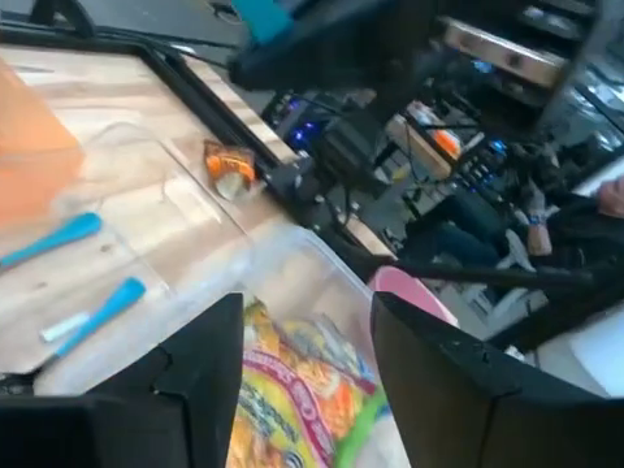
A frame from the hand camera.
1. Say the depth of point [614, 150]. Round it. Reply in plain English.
3.7m or so.
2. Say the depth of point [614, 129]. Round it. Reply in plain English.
3.7m or so.
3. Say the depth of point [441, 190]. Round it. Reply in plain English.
2.2m or so.
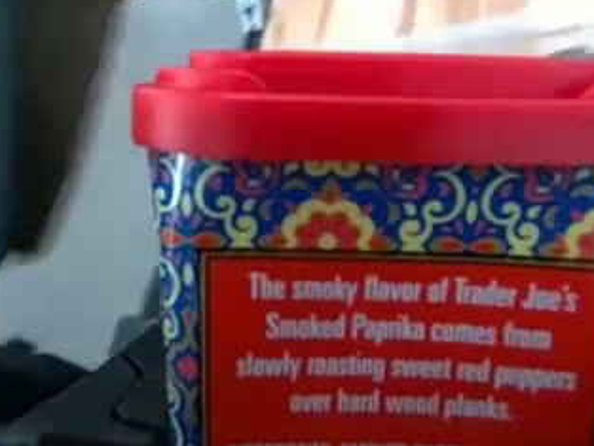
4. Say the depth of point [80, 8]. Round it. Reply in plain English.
0.1m or so.
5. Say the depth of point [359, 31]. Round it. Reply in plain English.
0.5m or so.
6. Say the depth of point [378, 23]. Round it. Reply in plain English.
0.5m or so.
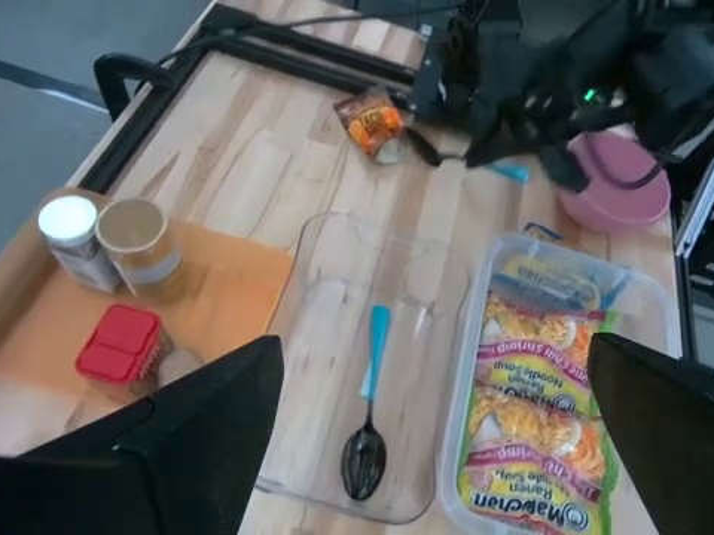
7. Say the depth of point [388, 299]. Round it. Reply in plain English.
0.6m or so.
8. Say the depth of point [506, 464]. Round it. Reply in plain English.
0.4m or so.
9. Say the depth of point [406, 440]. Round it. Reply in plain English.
0.5m or so.
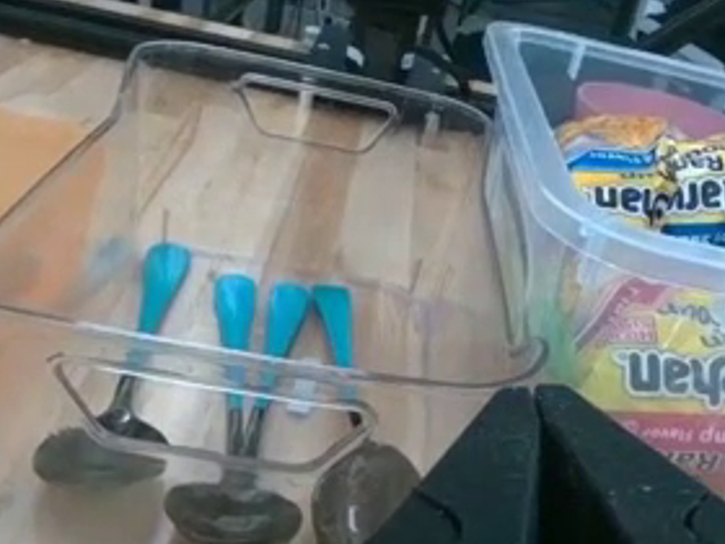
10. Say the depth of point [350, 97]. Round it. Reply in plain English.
0.7m or so.
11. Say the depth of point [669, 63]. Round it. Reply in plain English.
0.4m or so.
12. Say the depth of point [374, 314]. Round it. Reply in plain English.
0.4m or so.
